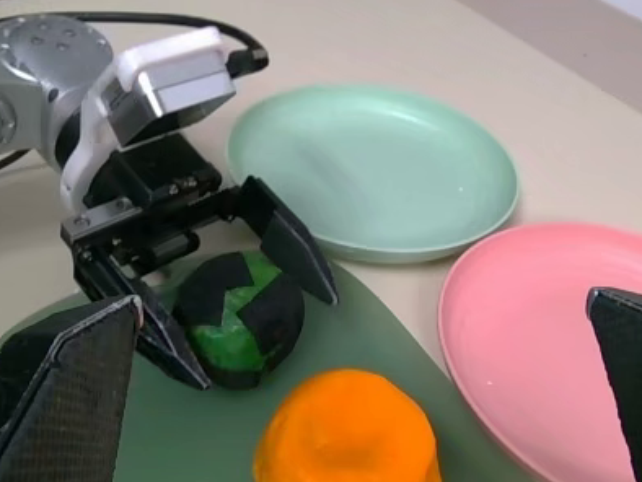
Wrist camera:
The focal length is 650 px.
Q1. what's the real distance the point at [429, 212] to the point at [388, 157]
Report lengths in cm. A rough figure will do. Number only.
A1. 7

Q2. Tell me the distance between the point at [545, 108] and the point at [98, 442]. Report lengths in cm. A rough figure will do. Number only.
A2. 54

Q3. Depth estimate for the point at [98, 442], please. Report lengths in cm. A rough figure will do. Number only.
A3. 8

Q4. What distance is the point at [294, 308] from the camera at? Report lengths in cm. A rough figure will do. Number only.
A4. 29

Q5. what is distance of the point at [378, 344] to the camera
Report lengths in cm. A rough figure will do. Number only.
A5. 33

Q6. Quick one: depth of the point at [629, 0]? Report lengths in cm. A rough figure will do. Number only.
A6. 73

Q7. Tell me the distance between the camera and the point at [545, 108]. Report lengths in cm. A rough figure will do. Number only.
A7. 55

